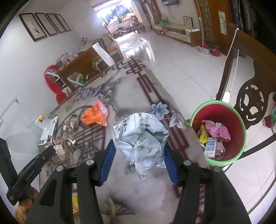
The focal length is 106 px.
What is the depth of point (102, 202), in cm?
21.7
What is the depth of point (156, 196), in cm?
19.0
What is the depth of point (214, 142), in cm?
36.2
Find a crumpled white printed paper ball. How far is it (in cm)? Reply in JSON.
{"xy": [140, 138], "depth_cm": 9.5}
